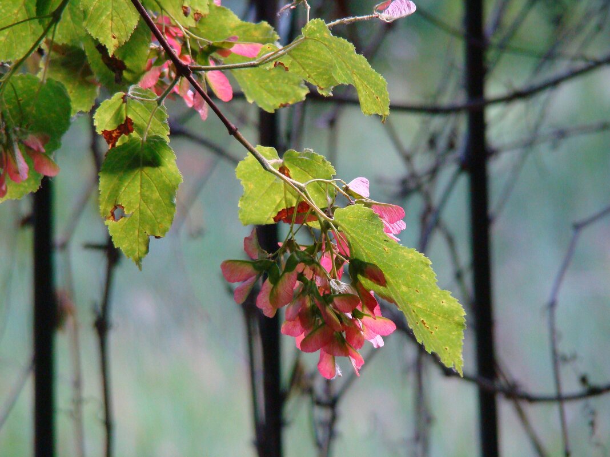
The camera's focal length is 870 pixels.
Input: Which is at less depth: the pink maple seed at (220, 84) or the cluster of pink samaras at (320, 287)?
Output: The cluster of pink samaras
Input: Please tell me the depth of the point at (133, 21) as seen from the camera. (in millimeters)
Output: 347 mm
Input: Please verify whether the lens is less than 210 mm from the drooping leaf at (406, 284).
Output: No
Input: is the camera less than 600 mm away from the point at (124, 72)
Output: Yes
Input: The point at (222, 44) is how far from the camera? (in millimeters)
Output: 378 mm
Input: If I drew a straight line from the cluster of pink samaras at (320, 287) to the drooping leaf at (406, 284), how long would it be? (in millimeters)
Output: 34 mm
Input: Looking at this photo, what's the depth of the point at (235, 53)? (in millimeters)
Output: 386 mm
